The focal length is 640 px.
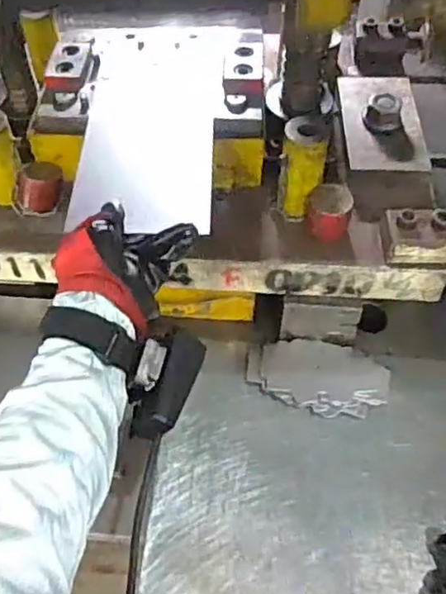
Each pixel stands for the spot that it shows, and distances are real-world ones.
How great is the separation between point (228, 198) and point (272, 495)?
0.28 m

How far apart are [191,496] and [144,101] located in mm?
379

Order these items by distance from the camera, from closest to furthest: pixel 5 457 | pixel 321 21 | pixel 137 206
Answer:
pixel 5 457, pixel 321 21, pixel 137 206

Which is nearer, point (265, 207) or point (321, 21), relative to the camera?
point (321, 21)

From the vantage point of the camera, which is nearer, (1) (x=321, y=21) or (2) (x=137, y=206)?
(1) (x=321, y=21)

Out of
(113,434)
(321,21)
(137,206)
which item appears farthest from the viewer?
(137,206)

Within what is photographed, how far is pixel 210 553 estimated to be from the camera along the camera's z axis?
1.929 feet

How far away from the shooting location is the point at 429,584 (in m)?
0.58

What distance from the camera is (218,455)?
0.63 m

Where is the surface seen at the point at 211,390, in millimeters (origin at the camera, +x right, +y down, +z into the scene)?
(-12, 92, 657)

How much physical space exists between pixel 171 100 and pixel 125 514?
39.3 centimetres

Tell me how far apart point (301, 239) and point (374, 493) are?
0.24m

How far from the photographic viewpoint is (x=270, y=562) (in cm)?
58.9

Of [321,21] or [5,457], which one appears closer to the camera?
[5,457]

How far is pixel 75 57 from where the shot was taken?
2.056ft

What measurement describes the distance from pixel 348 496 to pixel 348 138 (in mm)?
355

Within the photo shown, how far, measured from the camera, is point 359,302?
0.64 meters

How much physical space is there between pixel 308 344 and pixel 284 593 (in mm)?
236

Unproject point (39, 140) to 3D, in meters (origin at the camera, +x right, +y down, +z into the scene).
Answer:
(-0.188, -0.160, 0.627)

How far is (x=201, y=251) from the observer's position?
1.994 ft

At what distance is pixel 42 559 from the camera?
31.8cm

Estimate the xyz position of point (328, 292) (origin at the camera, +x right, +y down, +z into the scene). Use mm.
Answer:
(102, -6, 633)

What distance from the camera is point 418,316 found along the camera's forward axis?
72.4 centimetres
